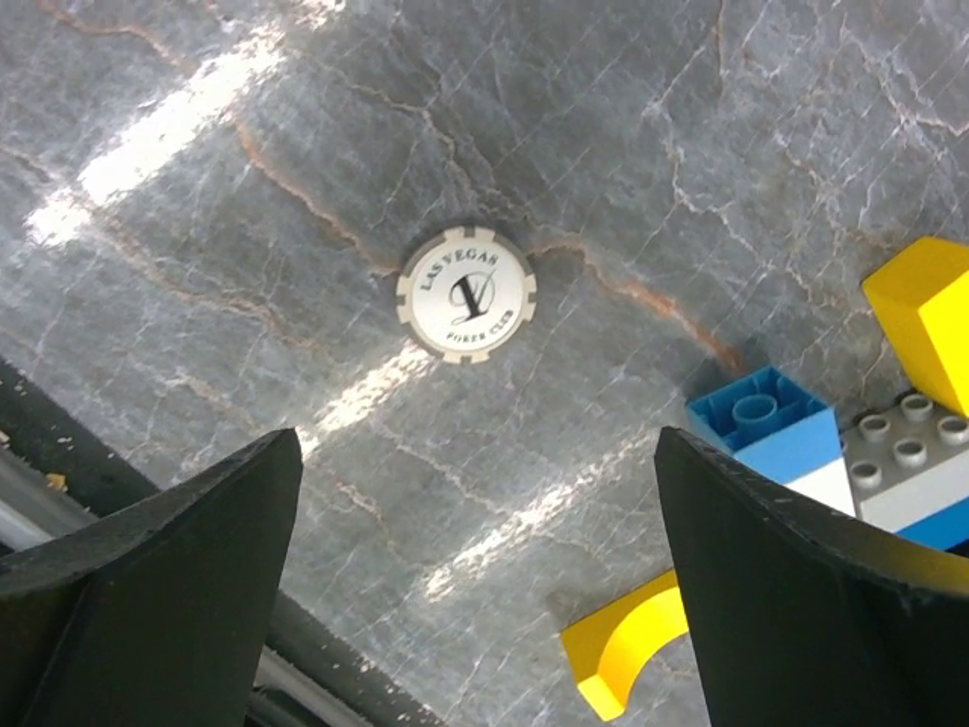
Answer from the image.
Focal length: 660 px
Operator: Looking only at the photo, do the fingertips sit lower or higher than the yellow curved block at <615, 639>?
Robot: Higher
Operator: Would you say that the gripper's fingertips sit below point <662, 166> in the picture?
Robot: Yes
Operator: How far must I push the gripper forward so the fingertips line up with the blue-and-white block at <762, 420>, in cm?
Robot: Around 2.8 centimeters
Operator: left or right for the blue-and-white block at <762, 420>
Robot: Right
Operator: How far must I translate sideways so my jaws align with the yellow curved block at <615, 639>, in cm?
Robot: 4.9 centimeters right
